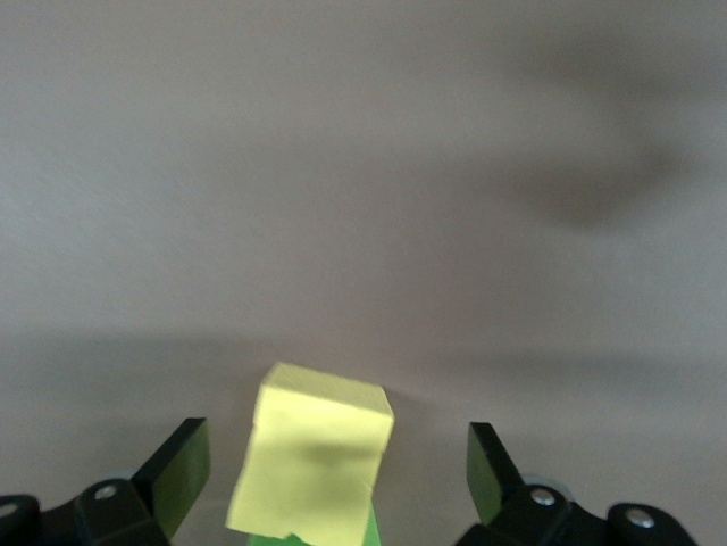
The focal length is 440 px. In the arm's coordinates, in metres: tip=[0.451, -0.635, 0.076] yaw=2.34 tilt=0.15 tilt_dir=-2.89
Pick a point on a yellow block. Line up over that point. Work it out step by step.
Yellow block: pixel (322, 431)
Where the gripper would land: (338, 425)
Offset right in the picture ≈ -0.007 m
Offset up in the picture ≈ -0.003 m
Picture right, in the arm's axes = (cos(yaw), sin(yaw)) = (cos(2.34), sin(2.34)) = (-0.696, 0.718)
Picture up, in the arm's axes = (-sin(yaw), cos(yaw)) = (-0.718, -0.696)
Move = offset right × picture right + offset up × picture up = -0.007 × (-0.696, 0.718) + (-0.003) × (-0.718, -0.696) = (0.007, -0.003) m
Goal = tip + move = (0.451, -0.635) + (0.007, -0.003) = (0.458, -0.638) m
Distance to move = √(0.007² + (-0.003)²) = 0.008 m
Lined up to begin with (within 0.02 m)? 0.008 < 0.02, so yes
